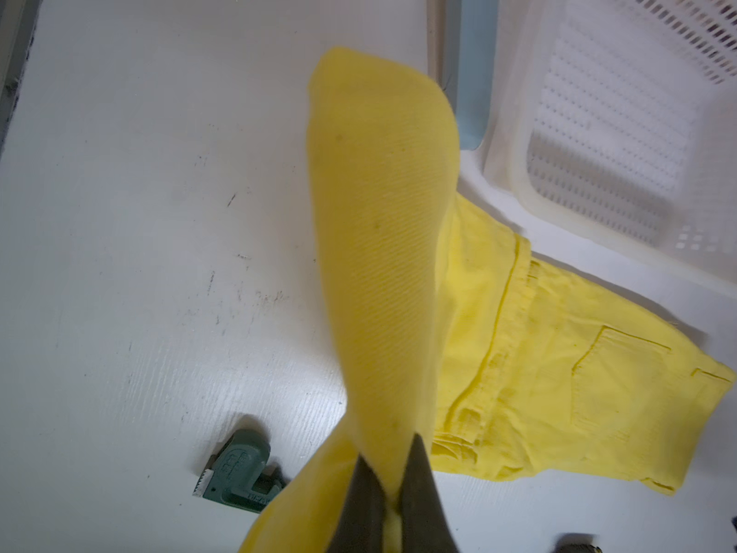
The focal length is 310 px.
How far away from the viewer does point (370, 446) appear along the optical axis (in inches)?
2.95

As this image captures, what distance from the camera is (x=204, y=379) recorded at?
28.2cm

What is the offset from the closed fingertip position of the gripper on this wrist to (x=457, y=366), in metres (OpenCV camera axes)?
(0.085, 0.035, 0.216)

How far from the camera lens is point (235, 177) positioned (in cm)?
26.5

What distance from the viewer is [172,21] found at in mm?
244

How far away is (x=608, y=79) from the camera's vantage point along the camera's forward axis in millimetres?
316

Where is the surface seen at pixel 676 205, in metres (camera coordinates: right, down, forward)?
(0.385, -0.083, 0.353)

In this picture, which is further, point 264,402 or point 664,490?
point 664,490

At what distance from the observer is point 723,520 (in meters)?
0.472

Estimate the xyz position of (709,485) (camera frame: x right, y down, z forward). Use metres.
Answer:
(0.548, 0.313, 0.451)

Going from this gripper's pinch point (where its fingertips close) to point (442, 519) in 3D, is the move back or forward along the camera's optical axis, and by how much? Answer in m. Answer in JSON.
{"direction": "back", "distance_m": 0.031}

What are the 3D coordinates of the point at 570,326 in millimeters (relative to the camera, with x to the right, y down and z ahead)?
(231, 54, 335)

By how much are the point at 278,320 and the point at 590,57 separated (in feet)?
1.332

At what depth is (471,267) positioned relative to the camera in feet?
0.942

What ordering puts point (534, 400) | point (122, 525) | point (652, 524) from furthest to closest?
1. point (652, 524)
2. point (534, 400)
3. point (122, 525)

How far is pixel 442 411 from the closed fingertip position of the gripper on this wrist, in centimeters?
25.0

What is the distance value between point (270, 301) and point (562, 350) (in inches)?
12.61

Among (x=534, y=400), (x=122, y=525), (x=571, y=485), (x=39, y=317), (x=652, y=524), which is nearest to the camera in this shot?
(x=39, y=317)

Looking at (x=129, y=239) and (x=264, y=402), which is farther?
(x=264, y=402)

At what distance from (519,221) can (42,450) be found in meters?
0.462

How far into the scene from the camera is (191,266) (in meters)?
0.268

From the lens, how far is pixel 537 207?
0.208 m

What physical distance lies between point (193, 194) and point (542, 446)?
0.439 m

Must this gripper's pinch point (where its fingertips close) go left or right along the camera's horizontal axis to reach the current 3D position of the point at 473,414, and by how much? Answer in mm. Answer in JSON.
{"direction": "right", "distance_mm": 107}

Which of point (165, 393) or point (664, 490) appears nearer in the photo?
point (165, 393)

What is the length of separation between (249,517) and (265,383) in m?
0.128

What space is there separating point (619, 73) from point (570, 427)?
0.384 metres
